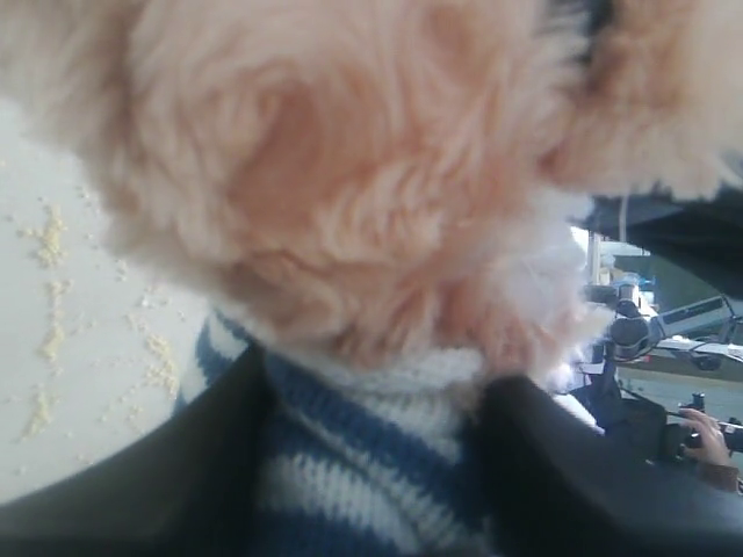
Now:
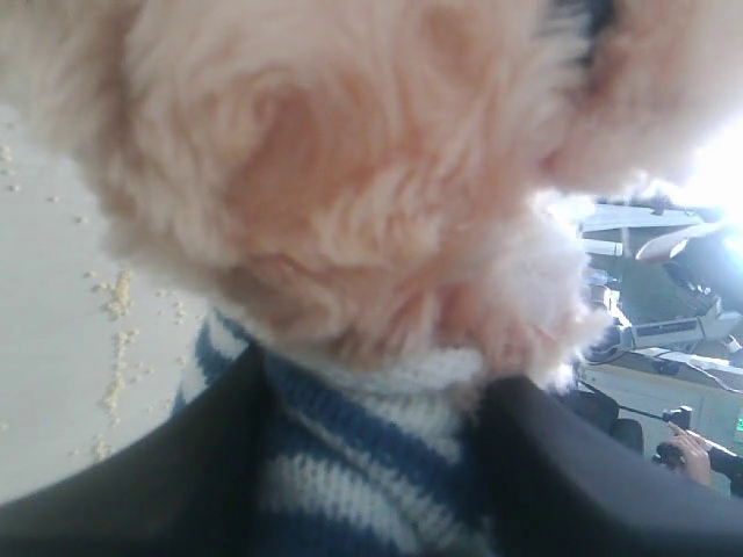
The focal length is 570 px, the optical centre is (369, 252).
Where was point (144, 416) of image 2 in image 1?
[90, 369]
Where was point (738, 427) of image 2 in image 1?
out of view
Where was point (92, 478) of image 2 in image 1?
on the gripper
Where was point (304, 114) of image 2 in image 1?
moved
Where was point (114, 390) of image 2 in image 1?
[53, 339]
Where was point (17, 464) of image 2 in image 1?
out of view
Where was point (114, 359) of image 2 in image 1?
[50, 308]
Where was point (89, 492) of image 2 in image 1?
on the gripper
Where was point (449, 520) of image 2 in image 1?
moved
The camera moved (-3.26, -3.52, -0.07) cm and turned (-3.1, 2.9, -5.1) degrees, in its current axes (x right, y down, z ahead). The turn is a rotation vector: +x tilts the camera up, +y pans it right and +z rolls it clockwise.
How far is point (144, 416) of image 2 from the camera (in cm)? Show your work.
In image 1: (90, 369)
Lens distortion: small
Corrected for the turn = (90, 369) rotated by (3.1, -2.9, 5.1) degrees = (48, 313)
Disparity in y = 313 - 416 = -103 px
Pixels from centre = 313 - 252 = 61 px
Depth = (focal length · move down - pixels from centre · move ahead) / disparity = (570 · (-3.52) - 61 · (-0.07)) / (-103) = (-2006.4 - (-4.27)) / (-103) = -2002.13 / (-103) = 19.4 cm
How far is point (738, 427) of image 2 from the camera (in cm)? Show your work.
In image 1: out of view, so can't triangulate
Depth by eye ≈ 304.5 cm
